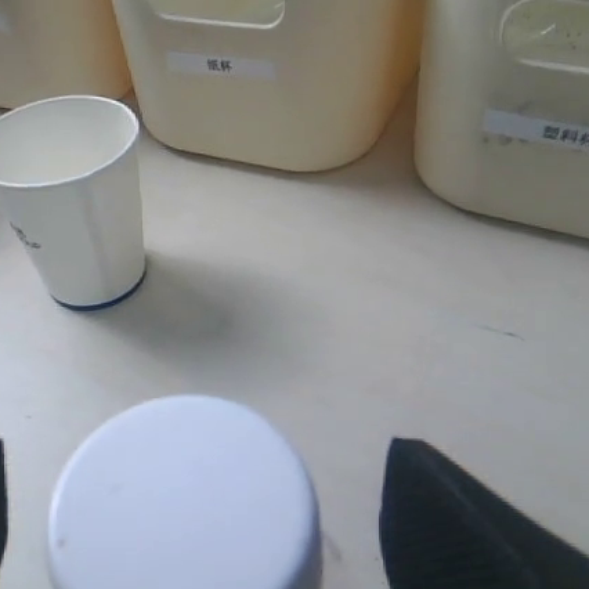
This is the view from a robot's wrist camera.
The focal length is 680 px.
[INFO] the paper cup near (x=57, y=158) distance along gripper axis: 0.244 meters
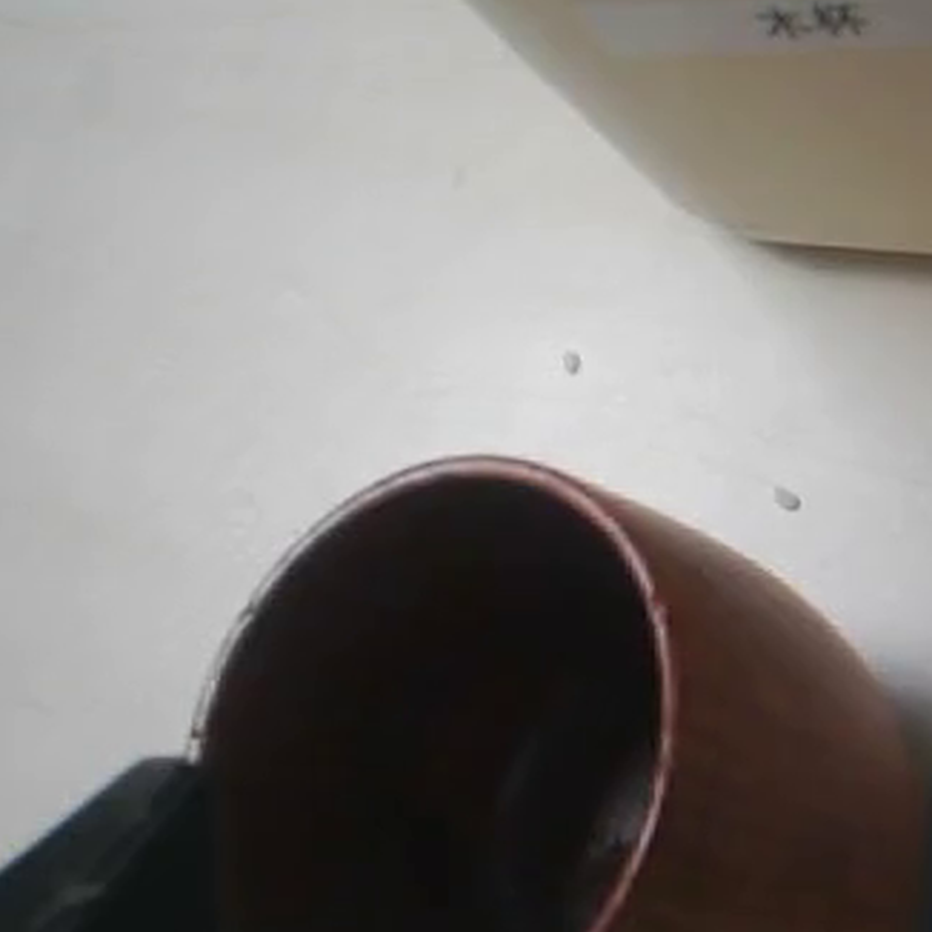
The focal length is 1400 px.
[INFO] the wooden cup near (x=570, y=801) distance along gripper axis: 0.078 meters
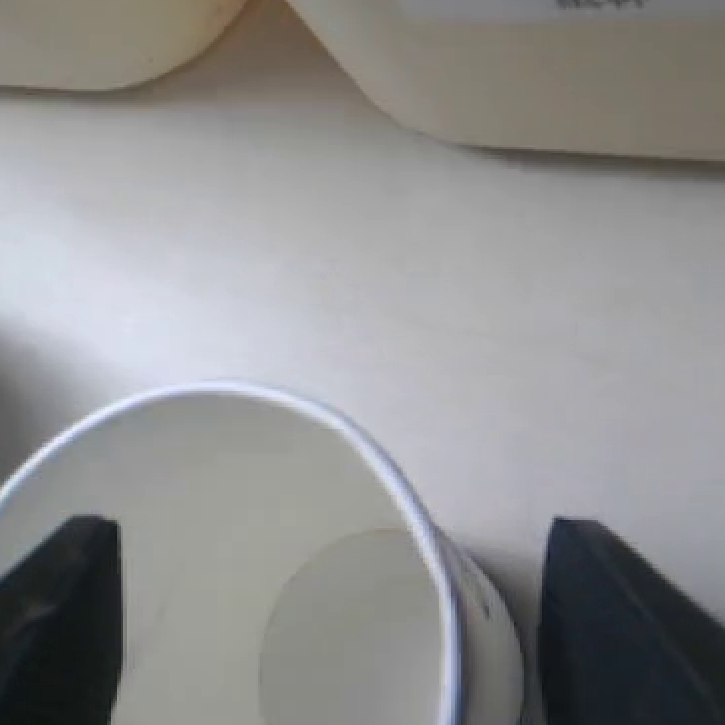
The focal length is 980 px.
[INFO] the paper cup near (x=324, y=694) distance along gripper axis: 0.056 meters
